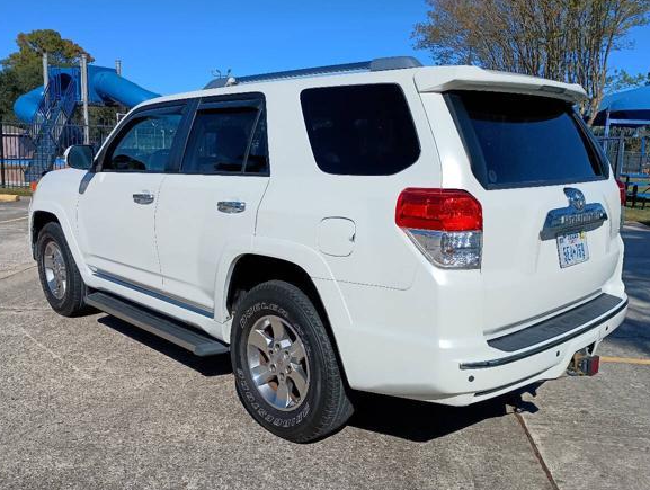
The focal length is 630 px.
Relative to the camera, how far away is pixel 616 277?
4.08 m

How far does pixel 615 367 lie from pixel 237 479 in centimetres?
317

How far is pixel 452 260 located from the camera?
2.78 m

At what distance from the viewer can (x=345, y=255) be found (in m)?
3.03

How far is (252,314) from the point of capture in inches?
142

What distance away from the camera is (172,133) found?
14.7ft

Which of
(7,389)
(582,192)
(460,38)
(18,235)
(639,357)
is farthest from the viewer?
(460,38)

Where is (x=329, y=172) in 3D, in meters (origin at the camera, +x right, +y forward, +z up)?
(0.02, 3.25, 0.37)

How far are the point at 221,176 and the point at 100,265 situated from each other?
177 cm

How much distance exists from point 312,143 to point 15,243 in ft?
25.8

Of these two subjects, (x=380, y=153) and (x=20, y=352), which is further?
(x=20, y=352)

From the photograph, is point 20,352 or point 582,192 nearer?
point 582,192

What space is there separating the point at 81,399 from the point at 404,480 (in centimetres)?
217

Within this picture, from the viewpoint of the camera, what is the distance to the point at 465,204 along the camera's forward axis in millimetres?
2791

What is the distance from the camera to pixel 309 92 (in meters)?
3.51

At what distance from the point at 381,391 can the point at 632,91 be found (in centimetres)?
1888

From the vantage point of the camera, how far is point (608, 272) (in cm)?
389

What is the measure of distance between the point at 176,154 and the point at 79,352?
5.99 ft

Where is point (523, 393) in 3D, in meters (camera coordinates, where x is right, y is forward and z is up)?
(1.35, 4.29, -1.01)

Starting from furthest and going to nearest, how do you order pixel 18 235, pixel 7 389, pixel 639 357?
pixel 18 235
pixel 639 357
pixel 7 389

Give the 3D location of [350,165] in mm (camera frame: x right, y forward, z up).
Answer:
(131, 3183, 404)

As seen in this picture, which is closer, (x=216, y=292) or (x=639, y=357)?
(x=216, y=292)

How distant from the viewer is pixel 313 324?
10.6 feet
